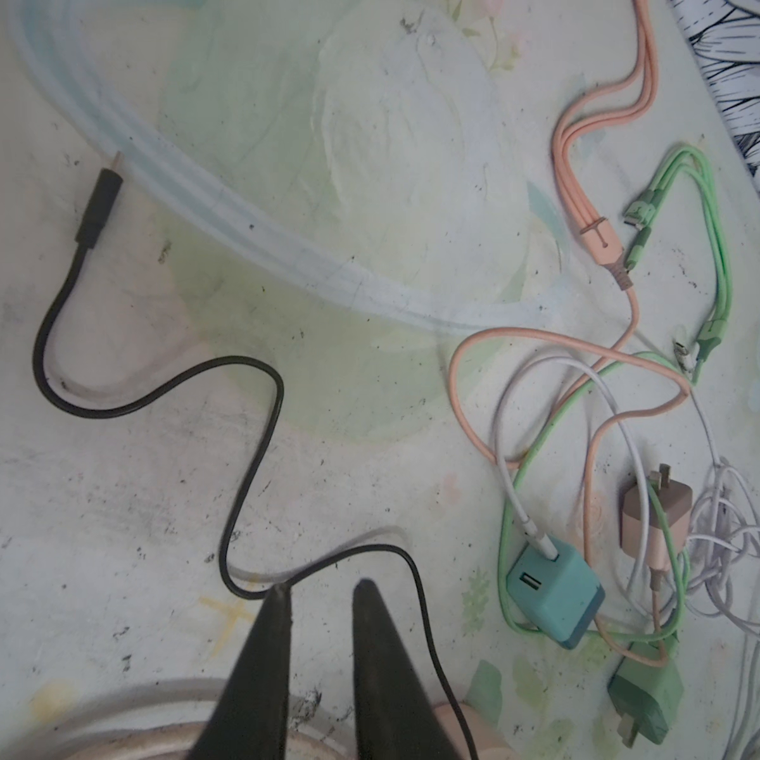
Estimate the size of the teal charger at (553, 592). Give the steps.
Real span ≈ 4.3 cm
Edge pixels: (532, 622), (581, 556)
Span in the image = √((581 − 532)² + (622 − 556)²) = 82 px
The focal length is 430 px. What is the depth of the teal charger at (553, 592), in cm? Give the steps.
Depth = focal length × real span ÷ span in the image = 430 × 4.3 ÷ 82 = 22.5 cm
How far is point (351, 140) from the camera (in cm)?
18.2
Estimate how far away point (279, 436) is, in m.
0.175
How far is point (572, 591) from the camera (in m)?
0.234
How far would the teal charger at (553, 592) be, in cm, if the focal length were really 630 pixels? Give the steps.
Depth = focal length × real span ÷ span in the image = 630 × 4.3 ÷ 82 = 33.0 cm
